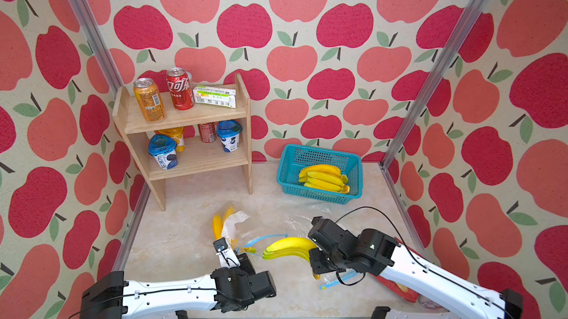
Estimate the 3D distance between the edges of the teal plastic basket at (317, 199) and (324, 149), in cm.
26.0
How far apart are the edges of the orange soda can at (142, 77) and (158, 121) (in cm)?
12.4
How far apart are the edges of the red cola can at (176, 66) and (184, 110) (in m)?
0.13
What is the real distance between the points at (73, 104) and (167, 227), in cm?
53.1
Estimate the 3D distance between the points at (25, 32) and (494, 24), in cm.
123.3
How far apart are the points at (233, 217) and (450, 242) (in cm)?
74.9
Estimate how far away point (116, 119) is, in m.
0.70
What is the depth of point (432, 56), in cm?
87.7
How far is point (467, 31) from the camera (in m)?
0.78
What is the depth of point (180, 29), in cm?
81.9
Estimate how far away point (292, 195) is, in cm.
109.0
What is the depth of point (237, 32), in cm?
83.4
